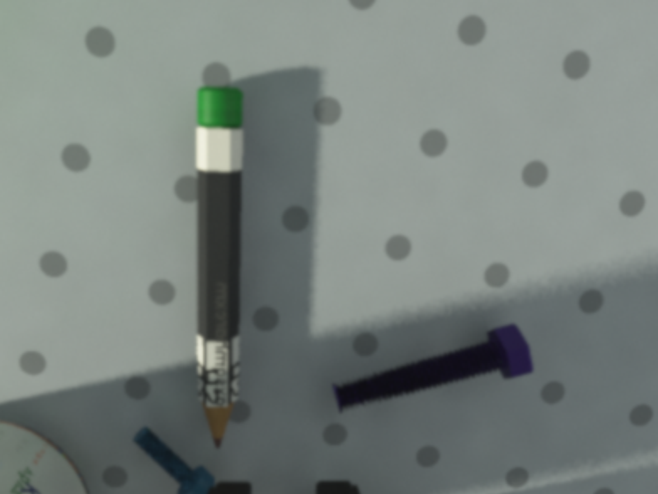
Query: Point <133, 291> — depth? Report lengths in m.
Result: 0.136m.
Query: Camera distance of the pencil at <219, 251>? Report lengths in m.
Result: 0.126m.
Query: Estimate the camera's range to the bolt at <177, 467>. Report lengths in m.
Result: 0.142m.
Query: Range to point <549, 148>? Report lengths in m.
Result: 0.139m.
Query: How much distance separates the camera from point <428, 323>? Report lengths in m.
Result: 0.147m.
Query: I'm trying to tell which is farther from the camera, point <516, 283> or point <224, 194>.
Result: Point <516, 283>.
